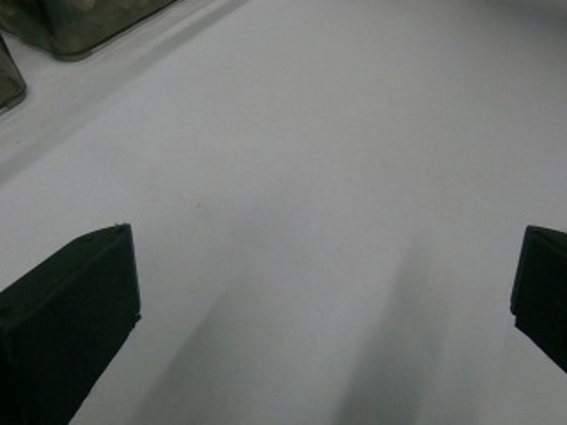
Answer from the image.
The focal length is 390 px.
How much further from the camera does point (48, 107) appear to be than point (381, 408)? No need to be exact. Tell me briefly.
Just about 6 cm.
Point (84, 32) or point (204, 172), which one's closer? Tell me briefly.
Point (204, 172) sits closer.
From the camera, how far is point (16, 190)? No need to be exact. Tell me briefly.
It's about 14 cm away.
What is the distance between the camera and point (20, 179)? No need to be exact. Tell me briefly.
15 cm.
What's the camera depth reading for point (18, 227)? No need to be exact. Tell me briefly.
I'd estimate 14 cm.
